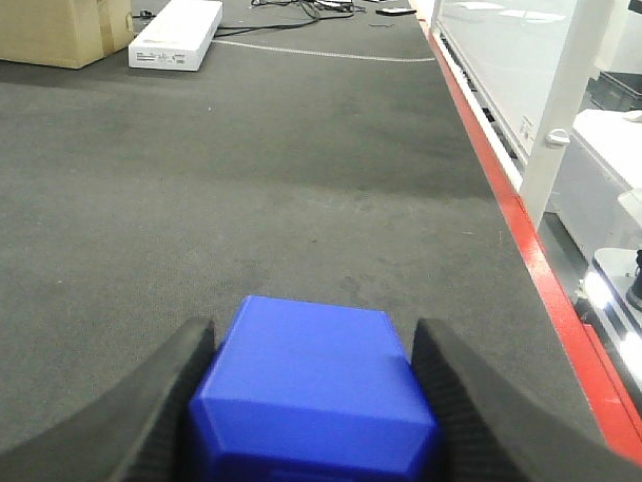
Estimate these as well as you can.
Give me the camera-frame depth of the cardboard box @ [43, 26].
The cardboard box @ [43, 26] sits about 99.2 cm away.
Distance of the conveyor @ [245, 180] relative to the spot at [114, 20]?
Somewhere around 68.9 cm.
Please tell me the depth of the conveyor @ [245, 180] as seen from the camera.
That's 68.8 cm.
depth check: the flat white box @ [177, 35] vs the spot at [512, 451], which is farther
Probably the flat white box @ [177, 35].
